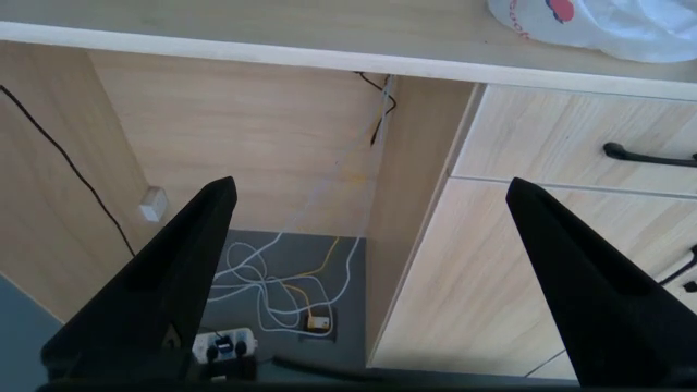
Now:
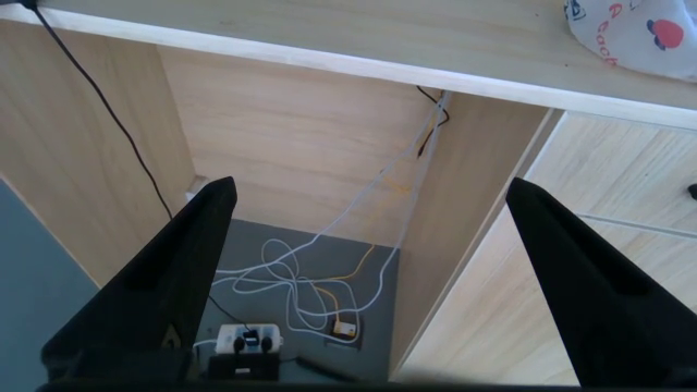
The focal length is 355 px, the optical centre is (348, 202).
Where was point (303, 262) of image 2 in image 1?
[270, 263]
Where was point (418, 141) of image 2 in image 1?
[369, 129]
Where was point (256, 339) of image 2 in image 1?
[229, 345]
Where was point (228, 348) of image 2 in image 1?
[201, 358]
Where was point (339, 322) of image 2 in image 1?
[312, 317]
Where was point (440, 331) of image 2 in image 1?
[406, 311]
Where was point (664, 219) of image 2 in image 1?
[589, 178]
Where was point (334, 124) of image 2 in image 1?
[285, 120]
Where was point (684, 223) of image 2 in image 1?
[605, 180]
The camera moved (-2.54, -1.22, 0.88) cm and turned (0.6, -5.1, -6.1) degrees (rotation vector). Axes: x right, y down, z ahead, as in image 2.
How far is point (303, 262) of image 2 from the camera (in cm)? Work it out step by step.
In image 1: (270, 263)
Lens distortion: small
Corrected for the turn = (270, 263) rotated by (-0.6, 5.1, 6.1) degrees = (296, 259)
Shift in x = 296 - 303 = -7 px, too small to triangulate
Depth by eye ≈ 127.4 cm
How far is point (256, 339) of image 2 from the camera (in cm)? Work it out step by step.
In image 1: (229, 345)
Lens distortion: small
Corrected for the turn = (229, 345) rotated by (-0.6, 5.1, 6.1) degrees = (249, 334)
Shift in x = 249 - 256 = -7 px, too small to triangulate
Depth by eye ≈ 108.6 cm
